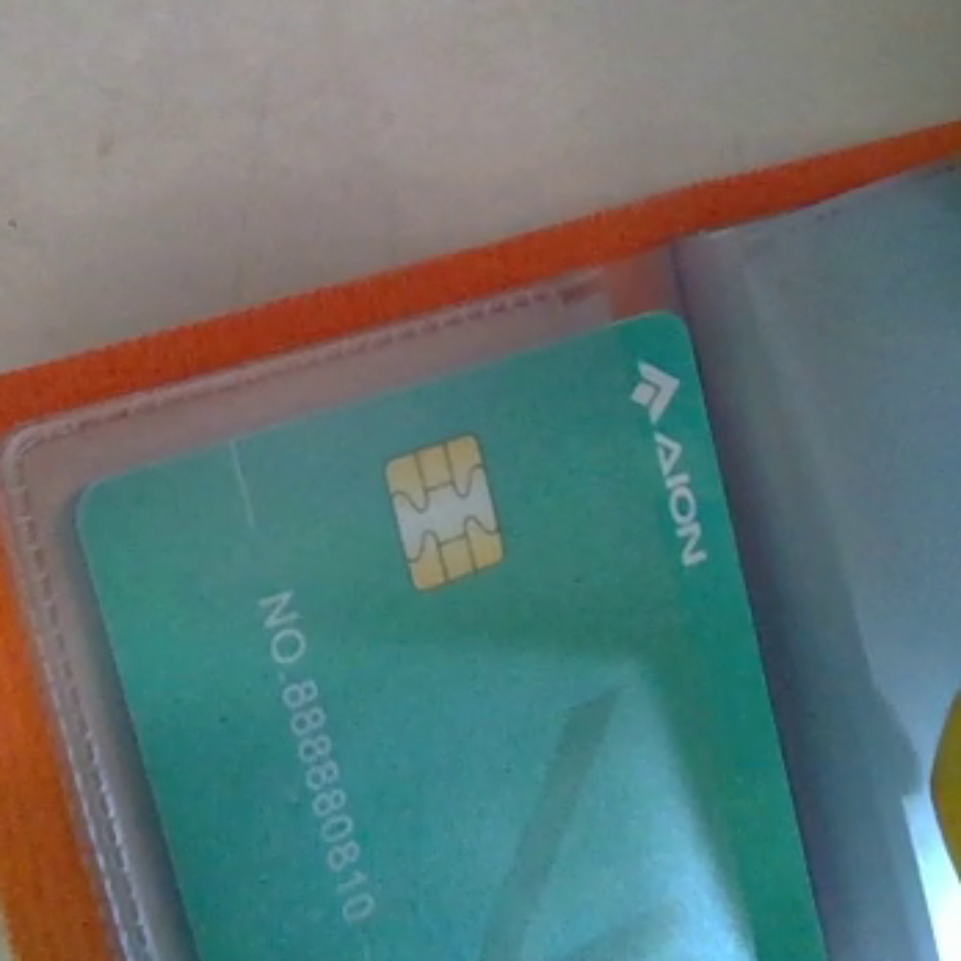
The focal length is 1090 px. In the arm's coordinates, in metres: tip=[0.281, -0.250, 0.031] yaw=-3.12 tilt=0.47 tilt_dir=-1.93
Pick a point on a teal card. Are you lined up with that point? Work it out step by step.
Teal card: pixel (454, 760)
Where the gripper would land: (389, 745)
Error right in the image ~ 0.004 m
Error up in the image ~ 0.001 m
Image right, in the arm's axes = (cos(yaw), sin(yaw)) = (cos(-3.12), sin(-3.12)) = (-1.000, -0.022)
Image up, in the arm's axes = (-sin(yaw), cos(yaw)) = (0.022, -1.000)
Move = error right * image right + error up * image up = 0.004 * (-1.000, -0.022) + 0.001 * (0.022, -1.000) = (-0.004, -0.001) m
New position = tip + move = (0.281, -0.250) + (-0.004, -0.001) = (0.277, -0.251) m
Length of the move = sqrt((-0.004)**2 + (-0.001)**2) = 0.004 m
Lined up (within 0.02 m)? 0.004 < 0.02, so yes
